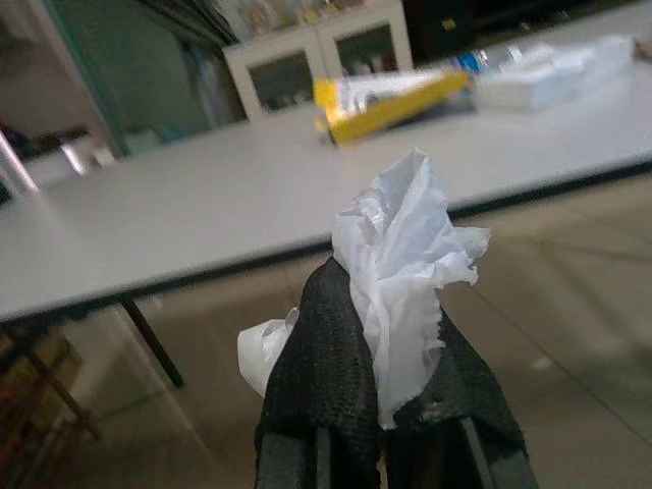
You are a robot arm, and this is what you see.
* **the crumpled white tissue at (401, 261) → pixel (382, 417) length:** 3 cm
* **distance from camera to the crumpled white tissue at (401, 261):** 8 cm
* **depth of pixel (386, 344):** 6 cm
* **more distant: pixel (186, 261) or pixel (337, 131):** pixel (337, 131)
